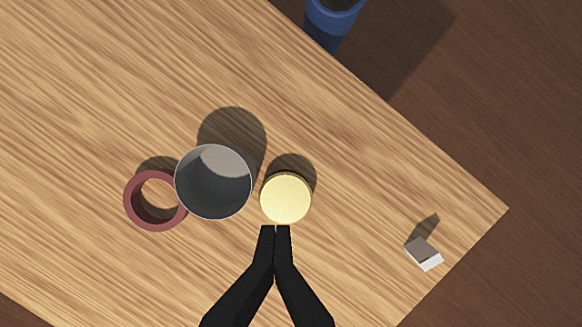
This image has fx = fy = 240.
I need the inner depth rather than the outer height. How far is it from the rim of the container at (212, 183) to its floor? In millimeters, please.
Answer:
about 61 mm
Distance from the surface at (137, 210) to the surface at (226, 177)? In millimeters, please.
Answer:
about 153 mm
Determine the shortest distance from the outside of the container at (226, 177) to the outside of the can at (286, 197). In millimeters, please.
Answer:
about 9 mm
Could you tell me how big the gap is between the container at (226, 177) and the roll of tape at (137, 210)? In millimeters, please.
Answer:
about 10 mm
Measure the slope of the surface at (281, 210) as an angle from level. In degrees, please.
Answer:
about 0 deg
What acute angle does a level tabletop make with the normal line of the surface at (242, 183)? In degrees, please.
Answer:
about 90 deg
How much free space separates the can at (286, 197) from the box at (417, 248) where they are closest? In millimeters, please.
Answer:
about 180 mm
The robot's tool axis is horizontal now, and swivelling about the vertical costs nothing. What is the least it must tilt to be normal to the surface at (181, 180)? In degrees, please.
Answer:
about 2 deg
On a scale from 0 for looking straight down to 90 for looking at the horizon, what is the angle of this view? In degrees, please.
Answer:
about 8 deg
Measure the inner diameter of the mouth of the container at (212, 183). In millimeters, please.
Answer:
about 107 mm
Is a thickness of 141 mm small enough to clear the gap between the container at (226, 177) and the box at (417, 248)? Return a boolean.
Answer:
true
